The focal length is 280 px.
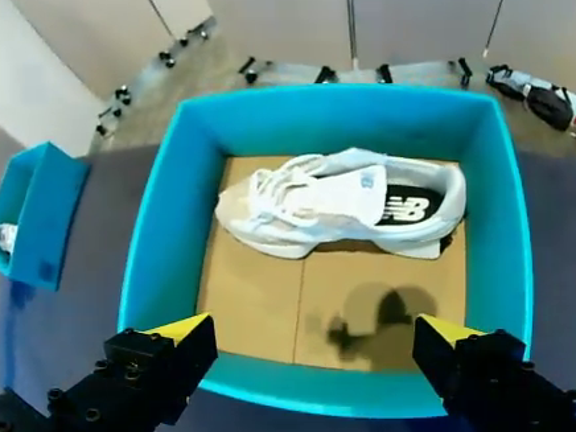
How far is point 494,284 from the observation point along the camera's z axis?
215 mm

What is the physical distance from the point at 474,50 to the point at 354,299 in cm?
164.0

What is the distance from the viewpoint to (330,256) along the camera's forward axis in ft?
1.122

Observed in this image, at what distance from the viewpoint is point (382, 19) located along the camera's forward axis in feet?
3.275

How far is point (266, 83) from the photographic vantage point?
1.583 metres

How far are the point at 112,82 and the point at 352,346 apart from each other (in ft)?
8.514

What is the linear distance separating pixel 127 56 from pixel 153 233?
2370 mm

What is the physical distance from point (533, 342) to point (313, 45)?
1478 mm

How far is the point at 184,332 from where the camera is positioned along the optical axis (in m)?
0.092

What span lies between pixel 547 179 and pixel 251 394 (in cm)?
50.2

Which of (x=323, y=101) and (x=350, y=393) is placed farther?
(x=323, y=101)

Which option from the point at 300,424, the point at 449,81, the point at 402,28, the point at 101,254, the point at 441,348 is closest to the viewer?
the point at 441,348

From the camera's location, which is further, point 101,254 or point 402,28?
point 402,28

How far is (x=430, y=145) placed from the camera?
12.72 inches

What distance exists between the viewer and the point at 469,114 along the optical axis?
0.819 feet

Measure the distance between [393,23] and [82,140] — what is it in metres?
2.181

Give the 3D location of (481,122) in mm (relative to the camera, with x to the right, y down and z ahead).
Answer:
(220, -111, 252)

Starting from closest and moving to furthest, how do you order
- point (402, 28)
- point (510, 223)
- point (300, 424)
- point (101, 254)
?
point (510, 223)
point (300, 424)
point (101, 254)
point (402, 28)

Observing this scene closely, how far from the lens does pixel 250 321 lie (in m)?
0.338

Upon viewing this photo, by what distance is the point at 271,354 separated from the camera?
0.317 metres

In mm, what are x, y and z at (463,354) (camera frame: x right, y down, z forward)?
(54, 44, 67)

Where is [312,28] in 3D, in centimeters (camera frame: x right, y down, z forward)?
(9.7, -91.8, 113.7)

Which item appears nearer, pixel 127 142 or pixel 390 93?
pixel 390 93
